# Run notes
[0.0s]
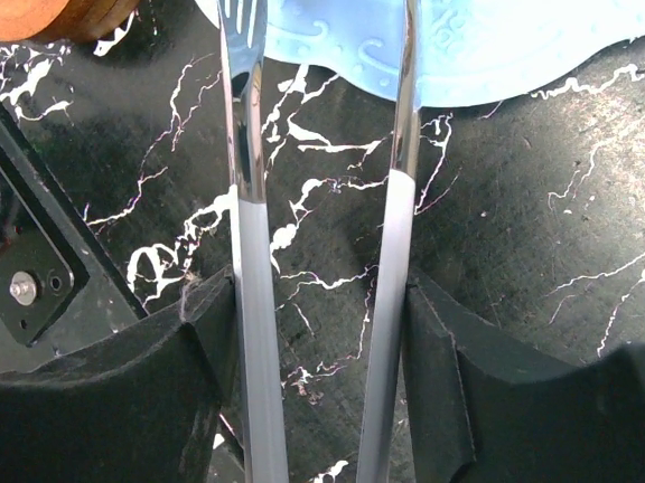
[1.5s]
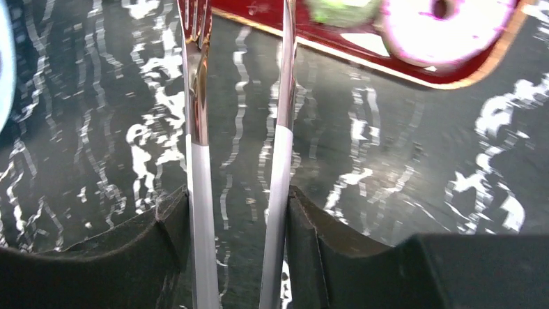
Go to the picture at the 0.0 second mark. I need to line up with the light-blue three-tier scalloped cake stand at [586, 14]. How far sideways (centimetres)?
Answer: 8.6 to the right
